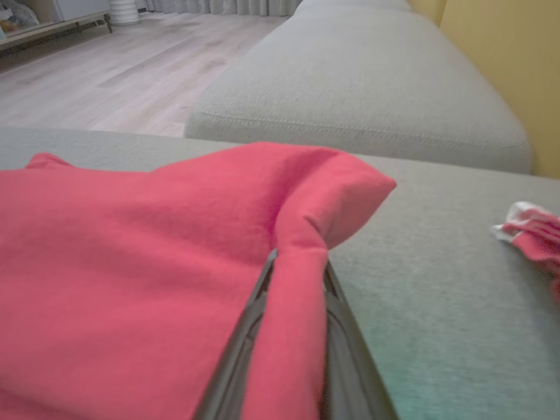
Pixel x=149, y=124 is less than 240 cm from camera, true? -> Yes
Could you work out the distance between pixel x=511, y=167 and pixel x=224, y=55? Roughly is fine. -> Around 195 cm
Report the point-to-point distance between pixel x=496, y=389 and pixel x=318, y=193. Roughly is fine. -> Around 12 cm
